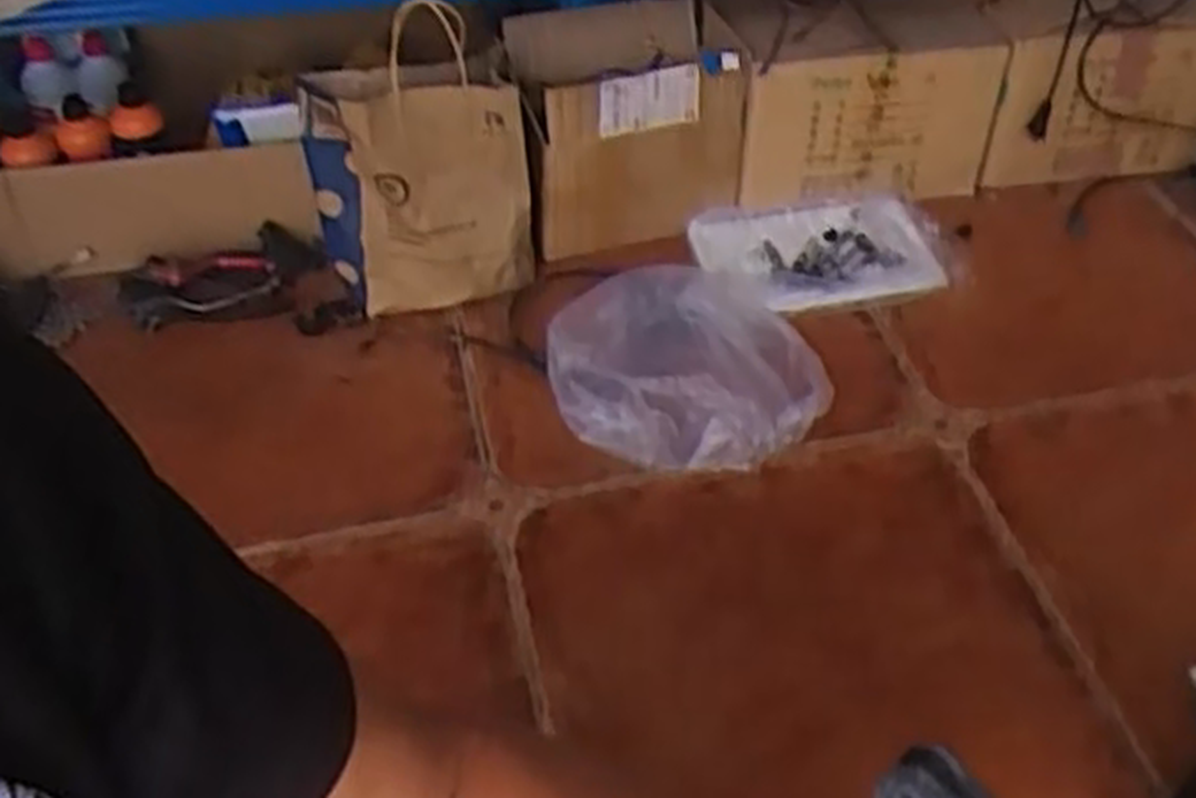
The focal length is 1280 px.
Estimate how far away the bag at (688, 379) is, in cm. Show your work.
Edges: (547, 367), (825, 369)
Real span ≈ 30.4 cm
Apparent span = √((825 - 547)² + (369 - 367)²) = 278 px
Distance from the camera = focal length × real span / apparent span = 1280 × 30.4 / 278 = 140.0 cm
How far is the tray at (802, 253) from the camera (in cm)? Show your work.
Edges: (697, 263), (939, 241)
Real span ≈ 30.2 cm
Apparent span = √((939 - 697)² + (263 - 241)²) = 243 px
Distance from the camera = focal length × real span / apparent span = 1280 × 30.2 / 243 = 159.1 cm
